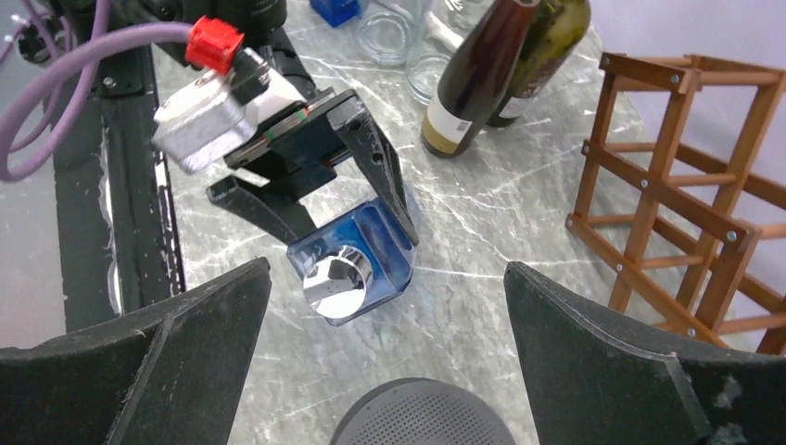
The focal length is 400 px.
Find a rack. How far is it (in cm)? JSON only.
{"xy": [678, 76], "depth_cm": 37.5}
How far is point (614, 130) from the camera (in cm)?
63.6
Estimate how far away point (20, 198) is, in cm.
45.7
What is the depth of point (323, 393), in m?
0.45
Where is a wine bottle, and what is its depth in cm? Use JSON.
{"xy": [478, 69], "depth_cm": 40.4}
